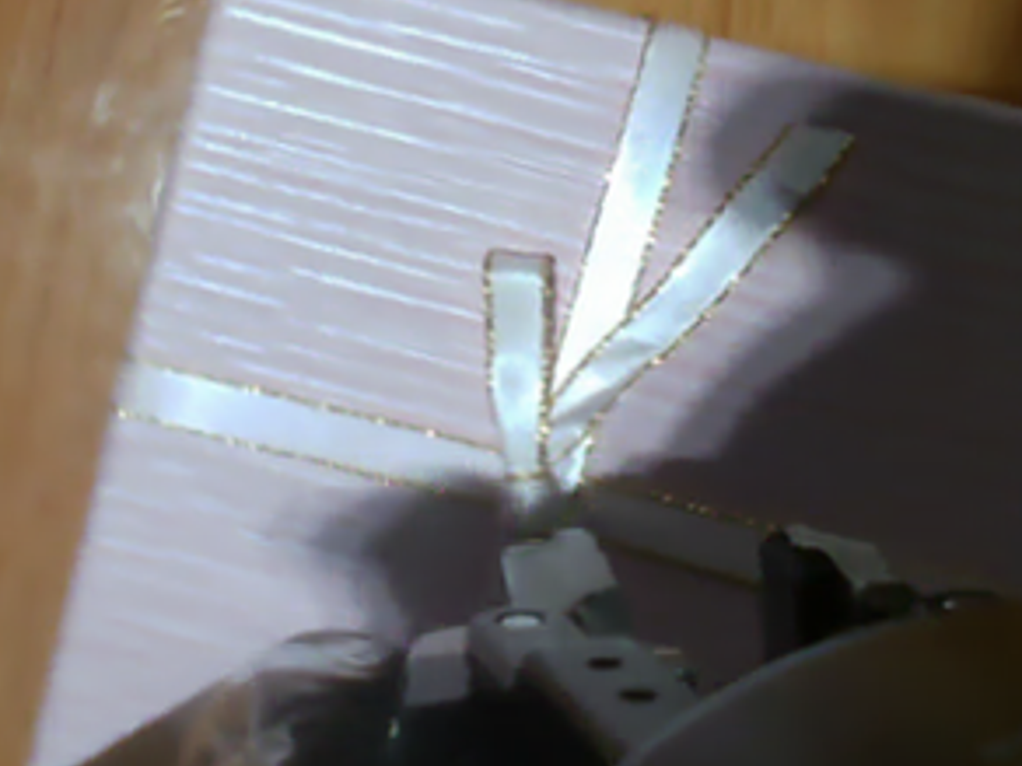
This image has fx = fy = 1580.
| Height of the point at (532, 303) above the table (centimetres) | 7.9 |
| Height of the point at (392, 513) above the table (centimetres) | 7.6 |
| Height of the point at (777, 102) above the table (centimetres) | 7.6 |
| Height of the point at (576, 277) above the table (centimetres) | 7.7 |
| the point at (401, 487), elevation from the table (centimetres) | 7.6 |
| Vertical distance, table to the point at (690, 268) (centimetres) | 7.8 |
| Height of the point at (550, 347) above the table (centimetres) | 7.7 |
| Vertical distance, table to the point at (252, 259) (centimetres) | 7.6 |
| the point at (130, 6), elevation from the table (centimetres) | 0.0 |
